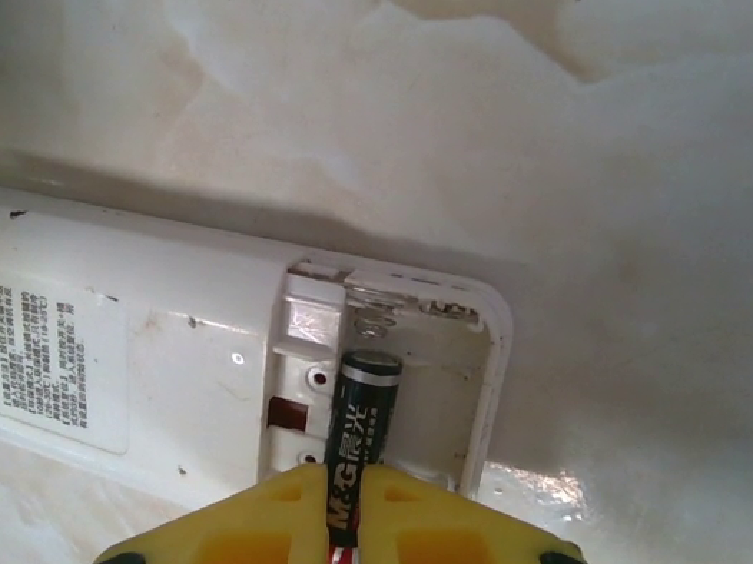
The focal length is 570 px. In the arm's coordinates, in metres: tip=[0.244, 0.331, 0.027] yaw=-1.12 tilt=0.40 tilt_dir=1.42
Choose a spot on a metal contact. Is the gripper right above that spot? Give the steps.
Metal contact: at (377, 315)
Going straight down, the gripper lands at: (369, 445)
Gap right in the image ≈ 0.004 m
Gap up in the image ≈ 0.029 m
Image right, in the arm's axes = (cos(yaw), sin(yaw)) = (cos(-1.12), sin(-1.12)) = (0.436, -0.900)
Image up, in the arm's axes = (-sin(yaw), cos(yaw)) = (0.900, 0.436)
Move = gap right · image right + gap up · image up = 0.004 · (0.436, -0.900) + 0.029 · (0.900, 0.436) = (0.028, 0.009) m
Target = tip + move = (0.244, 0.331) + (0.028, 0.009) = (0.272, 0.340) m
Length of the move = √(0.028² + 0.009²) = 0.029 m
Lined up (within 0.02 m)? 0.029 ≥ 0.02, so no
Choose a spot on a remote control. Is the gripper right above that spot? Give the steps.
Remote control: at (109, 347)
Going straight down, the gripper lands at: (369, 445)
Gap right in the image ≈ -0.043 m
Gap up in the image ≈ 0.022 m
Image right, in the arm's axes = (cos(yaw), sin(yaw)) = (cos(-1.12), sin(-1.12)) = (0.436, -0.900)
Image up, in the arm's axes = (-sin(yaw), cos(yaw)) = (0.900, 0.436)
Move = gap right · image right + gap up · image up = -0.043 · (0.436, -0.900) + 0.022 · (0.900, 0.436) = (0.001, 0.048) m
Target = tip + move = (0.244, 0.331) + (0.001, 0.048) = (0.245, 0.379) m
Length of the move = √(0.001² + 0.048²) = 0.048 m
Lined up (within 0.02 m)? 0.048 ≥ 0.02, so no
